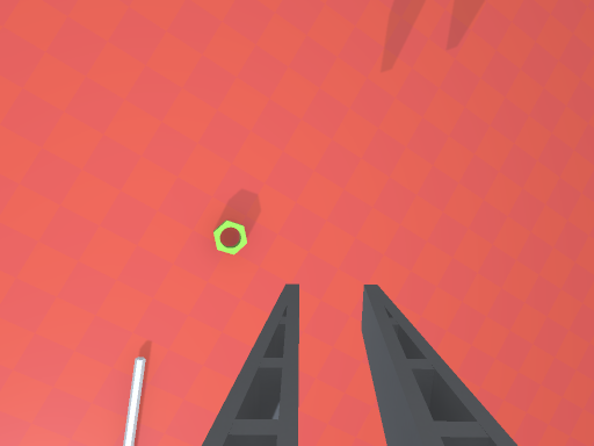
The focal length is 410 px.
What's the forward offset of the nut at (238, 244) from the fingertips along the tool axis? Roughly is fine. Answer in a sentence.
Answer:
Along where the gripper points, the separation between its tips and the nut at (238, 244) is 4 cm.
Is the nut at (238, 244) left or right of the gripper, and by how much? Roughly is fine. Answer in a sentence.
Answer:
In the left-right direction, the nut at (238, 244) is displaced from the claw by 4 cm to the left.
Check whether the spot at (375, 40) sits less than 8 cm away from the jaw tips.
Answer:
No.
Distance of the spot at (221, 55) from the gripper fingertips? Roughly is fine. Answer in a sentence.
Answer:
The distance separating the spot at (221, 55) from the fingertips is 11 cm.
